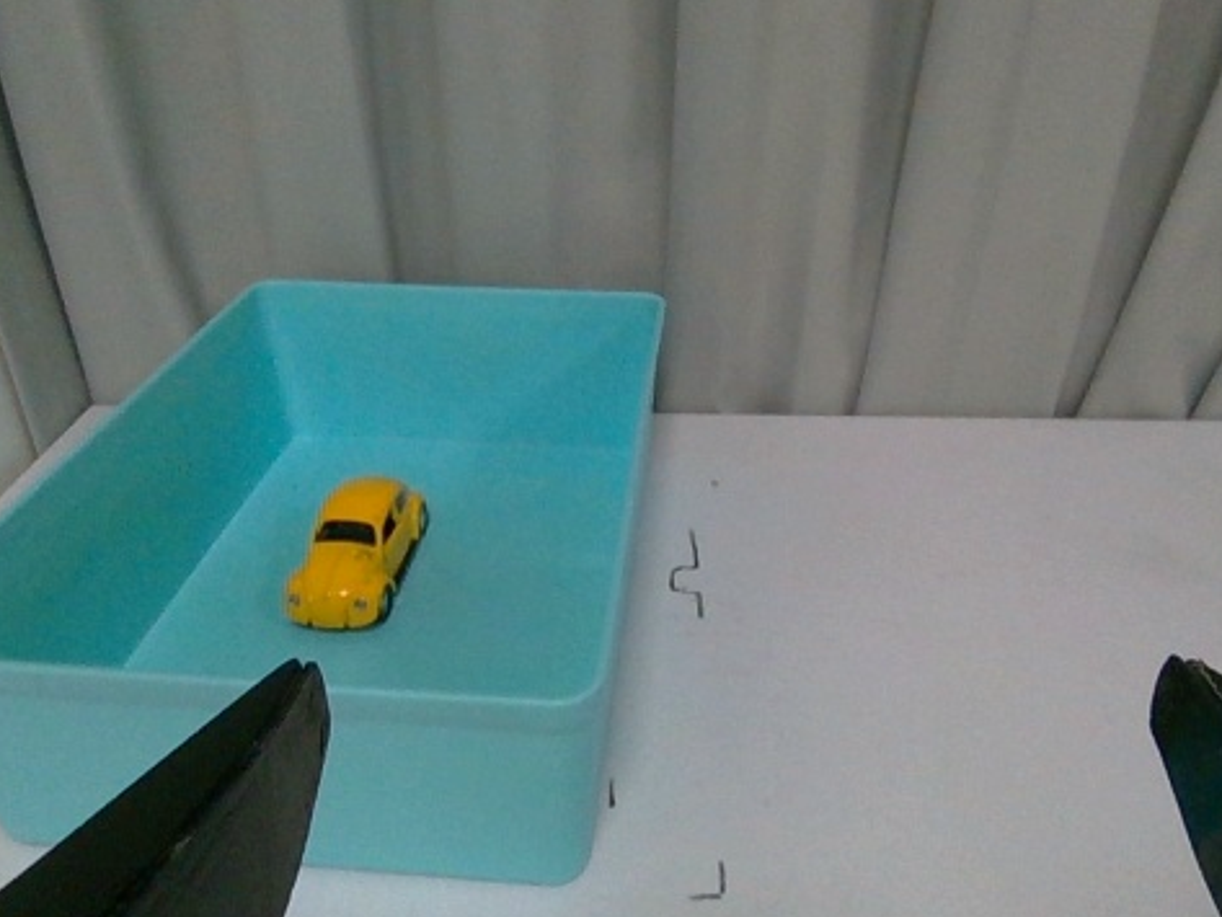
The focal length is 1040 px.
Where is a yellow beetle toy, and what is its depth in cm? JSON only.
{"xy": [357, 551], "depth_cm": 47.1}
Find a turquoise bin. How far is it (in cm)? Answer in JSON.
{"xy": [554, 727], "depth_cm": 31.4}
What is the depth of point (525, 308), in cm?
57.4
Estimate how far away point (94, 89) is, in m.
0.539
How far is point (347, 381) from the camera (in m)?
0.611
